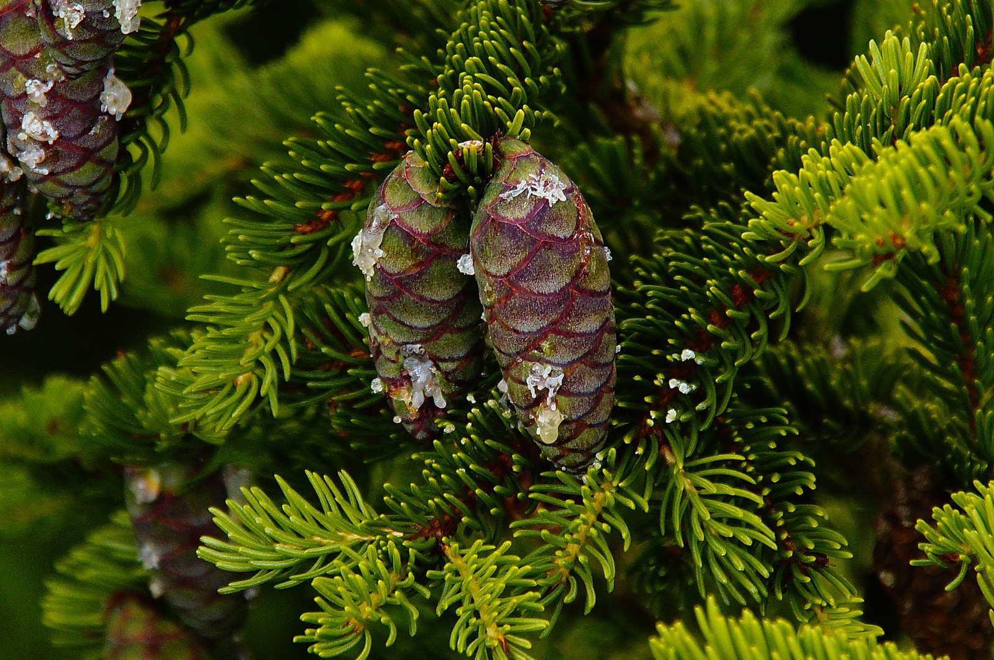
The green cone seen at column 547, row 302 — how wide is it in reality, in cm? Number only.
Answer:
1.9
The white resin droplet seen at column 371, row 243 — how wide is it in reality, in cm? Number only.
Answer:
0.6
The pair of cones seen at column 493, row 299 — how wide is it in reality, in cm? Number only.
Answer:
4.2
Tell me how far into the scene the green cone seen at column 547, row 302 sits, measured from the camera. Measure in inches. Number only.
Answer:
7.4
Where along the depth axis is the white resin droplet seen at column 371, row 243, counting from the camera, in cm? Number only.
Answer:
19.3
